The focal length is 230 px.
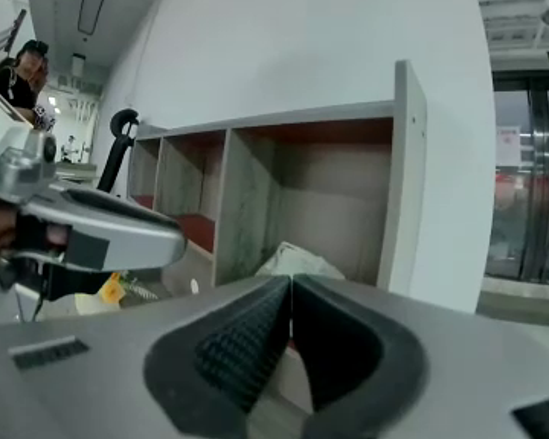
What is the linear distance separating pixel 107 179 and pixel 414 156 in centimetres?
124.9

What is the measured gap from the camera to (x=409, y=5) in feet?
0.731

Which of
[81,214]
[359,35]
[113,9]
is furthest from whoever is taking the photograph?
[113,9]

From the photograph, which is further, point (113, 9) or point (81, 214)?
point (113, 9)

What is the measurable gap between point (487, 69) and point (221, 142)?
0.505m

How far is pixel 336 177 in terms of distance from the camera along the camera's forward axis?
0.349 m

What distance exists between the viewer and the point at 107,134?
81.69 inches

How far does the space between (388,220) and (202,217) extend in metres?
0.519

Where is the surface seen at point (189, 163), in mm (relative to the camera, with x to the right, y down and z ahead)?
(-231, -143, 592)

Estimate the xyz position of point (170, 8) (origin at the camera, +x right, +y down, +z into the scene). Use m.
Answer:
(-0.710, -1.297, 1.009)

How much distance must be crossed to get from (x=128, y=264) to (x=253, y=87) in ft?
1.536

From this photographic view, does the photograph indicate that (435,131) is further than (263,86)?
No

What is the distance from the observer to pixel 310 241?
1.290ft

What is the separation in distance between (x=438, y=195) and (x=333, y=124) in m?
0.168

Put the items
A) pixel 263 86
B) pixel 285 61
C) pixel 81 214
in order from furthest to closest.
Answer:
pixel 263 86
pixel 285 61
pixel 81 214

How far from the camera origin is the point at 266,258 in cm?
44.3

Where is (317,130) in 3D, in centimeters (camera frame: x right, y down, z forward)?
(5.4, -10.8, 26.3)

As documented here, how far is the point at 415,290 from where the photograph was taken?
28.3cm

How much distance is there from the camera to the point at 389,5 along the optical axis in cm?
24.3

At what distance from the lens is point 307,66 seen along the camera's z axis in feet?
1.194

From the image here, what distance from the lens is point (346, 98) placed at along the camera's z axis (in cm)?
32.1

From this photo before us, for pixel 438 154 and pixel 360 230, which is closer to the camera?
pixel 438 154

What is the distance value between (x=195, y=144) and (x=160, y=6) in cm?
167.5
